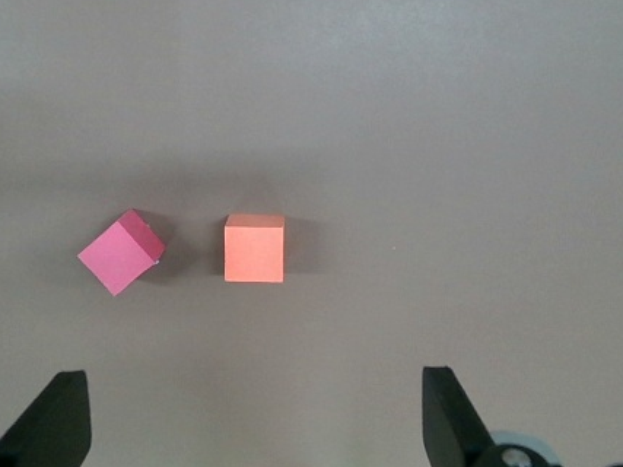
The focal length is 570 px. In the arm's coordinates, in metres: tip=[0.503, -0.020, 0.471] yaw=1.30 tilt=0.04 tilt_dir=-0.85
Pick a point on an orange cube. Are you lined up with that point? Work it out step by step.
Orange cube: pixel (253, 235)
Spot straight below the gripper: (288, 163)
Gap right in the image ≈ -0.037 m
Gap up in the image ≈ -0.067 m
Image right, in the arm's axes = (cos(yaw), sin(yaw)) = (cos(1.30), sin(1.30)) = (0.267, 0.964)
Image up, in the arm's axes = (-sin(yaw), cos(yaw)) = (-0.964, 0.267)
Move = gap right · image right + gap up · image up = -0.037 · (0.267, 0.964) + (-0.067) · (-0.964, 0.267) = (0.055, -0.054) m
Target = tip + move = (0.503, -0.020) + (0.055, -0.054) = (0.558, -0.074) m
Length of the move = √(0.055² + (-0.054)²) = 0.077 m
Lined up (within 0.02 m)? 0.077 ≥ 0.02, so no
